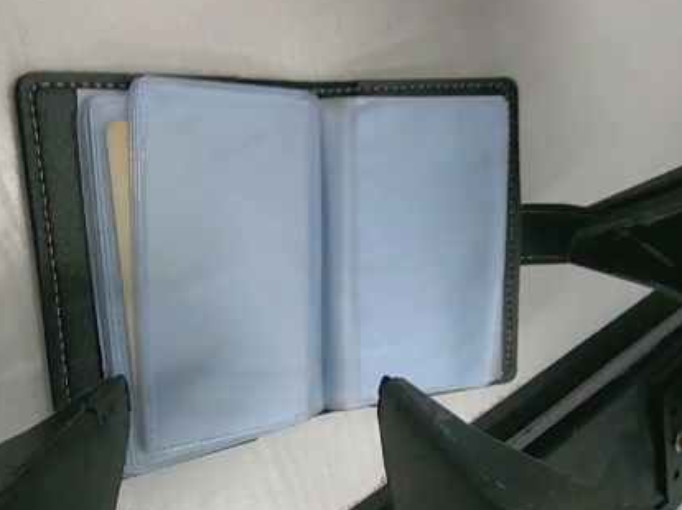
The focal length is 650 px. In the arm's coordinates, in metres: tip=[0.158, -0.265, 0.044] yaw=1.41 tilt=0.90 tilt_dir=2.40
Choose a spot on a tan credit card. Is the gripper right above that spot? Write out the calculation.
Tan credit card: at (117, 134)
Going straight down, the gripper lands at: (198, 369)
Gap right in the picture ≈ -0.021 m
Gap up in the picture ≈ 0.058 m
Picture right, in the arm's axes = (cos(yaw), sin(yaw)) = (cos(1.41), sin(1.41)) = (0.160, 0.987)
Picture up, in the arm's axes = (-sin(yaw), cos(yaw)) = (-0.987, 0.160)
Move = gap right · picture right + gap up · picture up = -0.021 · (0.160, 0.987) + 0.058 · (-0.987, 0.160) = (-0.061, -0.011) m
New position = tip + move = (0.158, -0.265) + (-0.061, -0.011) = (0.097, -0.276) m
Distance to move = √((-0.061)² + (-0.011)²) = 0.062 m
Lined up (within 0.02 m)? 0.062 ≥ 0.02, so no
